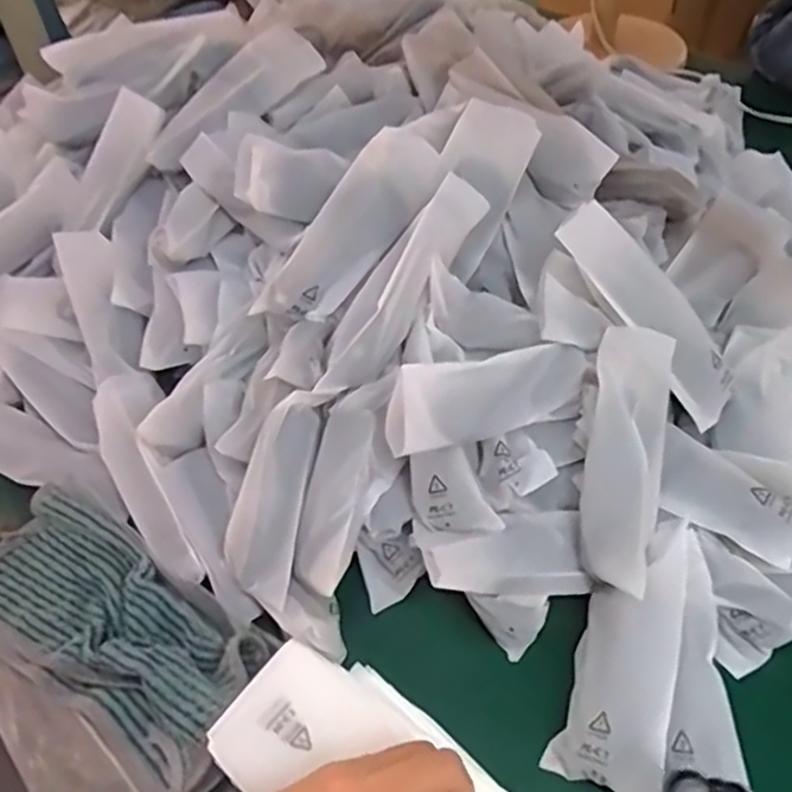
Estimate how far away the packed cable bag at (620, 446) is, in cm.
40.8
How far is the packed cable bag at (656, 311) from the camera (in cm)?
42.3
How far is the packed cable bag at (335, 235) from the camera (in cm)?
45.3
